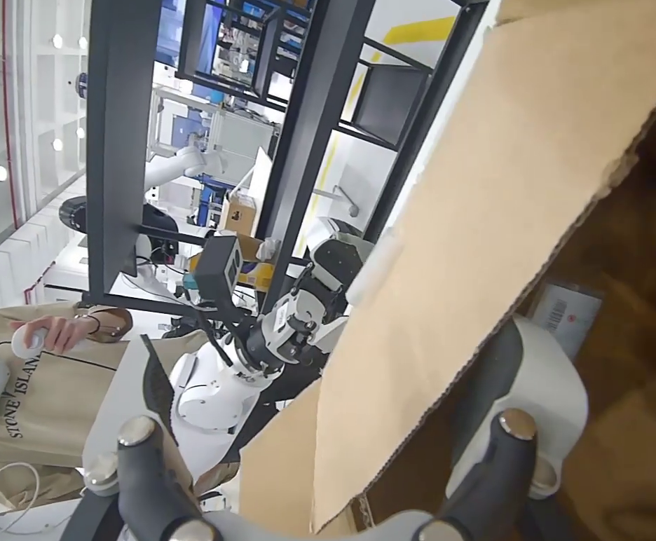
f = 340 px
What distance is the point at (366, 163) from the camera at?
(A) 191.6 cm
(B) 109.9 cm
A

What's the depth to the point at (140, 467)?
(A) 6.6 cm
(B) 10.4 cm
A

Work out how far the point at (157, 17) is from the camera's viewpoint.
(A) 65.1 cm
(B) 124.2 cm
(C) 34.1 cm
A

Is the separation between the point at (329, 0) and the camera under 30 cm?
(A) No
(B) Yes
A

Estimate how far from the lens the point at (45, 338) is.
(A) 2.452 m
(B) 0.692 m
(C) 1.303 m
B

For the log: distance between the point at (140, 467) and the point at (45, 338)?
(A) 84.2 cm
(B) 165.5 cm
A

